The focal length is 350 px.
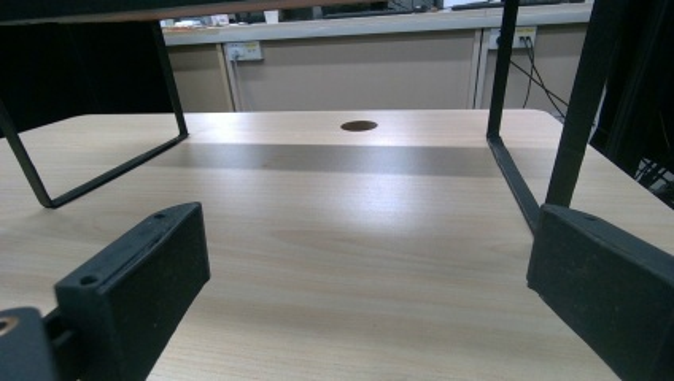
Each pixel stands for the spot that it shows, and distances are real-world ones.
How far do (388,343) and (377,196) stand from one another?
0.487ft

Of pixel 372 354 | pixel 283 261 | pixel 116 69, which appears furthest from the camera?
pixel 116 69

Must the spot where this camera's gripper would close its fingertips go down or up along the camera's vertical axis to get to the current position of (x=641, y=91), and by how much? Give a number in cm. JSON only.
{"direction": "up", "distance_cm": 28.6}

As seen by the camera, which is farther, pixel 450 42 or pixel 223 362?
pixel 450 42

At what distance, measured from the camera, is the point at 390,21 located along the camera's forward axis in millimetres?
1366

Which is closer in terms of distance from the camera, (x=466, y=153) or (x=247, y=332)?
(x=247, y=332)

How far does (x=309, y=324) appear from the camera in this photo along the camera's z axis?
0.179 m

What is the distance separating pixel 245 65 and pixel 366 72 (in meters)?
0.539

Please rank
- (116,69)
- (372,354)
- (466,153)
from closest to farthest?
(372,354) → (466,153) → (116,69)

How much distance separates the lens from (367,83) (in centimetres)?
148.9

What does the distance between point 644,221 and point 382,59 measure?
1.309m

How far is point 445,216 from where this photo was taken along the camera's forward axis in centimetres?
26.3

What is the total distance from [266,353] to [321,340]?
27 mm

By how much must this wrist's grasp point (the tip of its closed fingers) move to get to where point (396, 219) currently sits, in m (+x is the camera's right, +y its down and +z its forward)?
(0.037, 0.015, 0.151)

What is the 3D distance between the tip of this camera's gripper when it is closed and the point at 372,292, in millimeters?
99

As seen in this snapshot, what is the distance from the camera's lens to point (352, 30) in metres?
1.388

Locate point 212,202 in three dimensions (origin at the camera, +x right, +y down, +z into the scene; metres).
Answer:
(-0.111, 0.010, 0.309)

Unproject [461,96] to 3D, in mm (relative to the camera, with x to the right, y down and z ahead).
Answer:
(523, -398, 1443)

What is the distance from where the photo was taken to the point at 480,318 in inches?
6.96

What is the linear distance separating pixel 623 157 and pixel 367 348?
124.9 cm

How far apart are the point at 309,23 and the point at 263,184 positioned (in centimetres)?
130.5

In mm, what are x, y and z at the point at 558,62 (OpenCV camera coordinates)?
(875, -506, 1353)

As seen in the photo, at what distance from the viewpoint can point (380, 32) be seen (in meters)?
1.377

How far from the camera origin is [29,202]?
342 millimetres

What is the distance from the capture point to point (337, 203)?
289 millimetres

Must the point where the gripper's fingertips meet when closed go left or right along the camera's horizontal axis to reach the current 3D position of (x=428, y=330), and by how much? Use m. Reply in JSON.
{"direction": "right", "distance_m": 0.037}

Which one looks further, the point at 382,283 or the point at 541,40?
the point at 541,40
